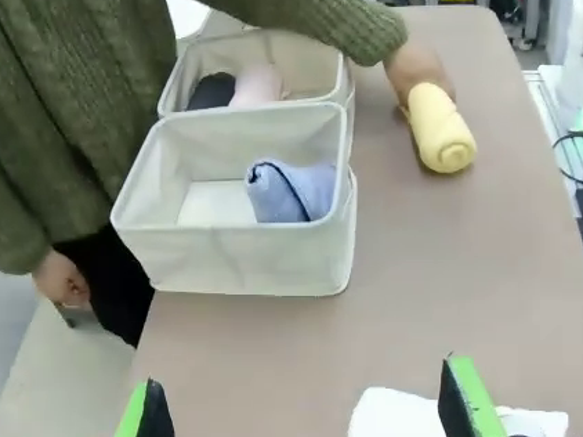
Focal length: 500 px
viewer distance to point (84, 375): 160.5 cm
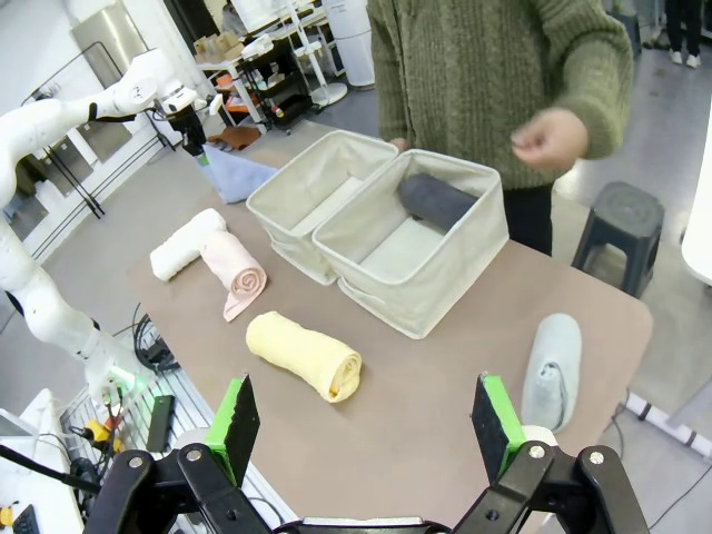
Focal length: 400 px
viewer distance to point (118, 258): 283.9 cm
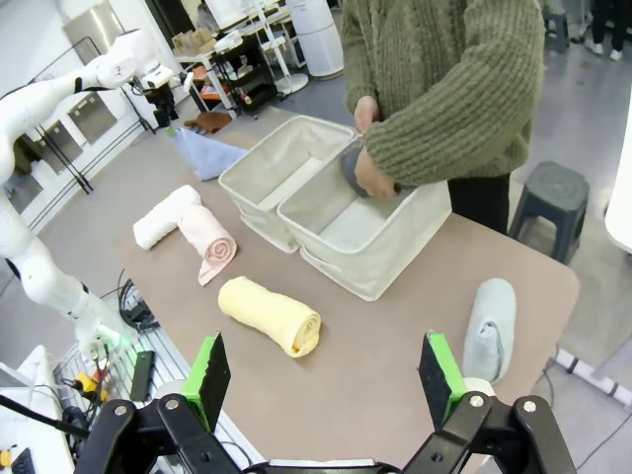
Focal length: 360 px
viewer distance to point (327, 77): 327.1 cm
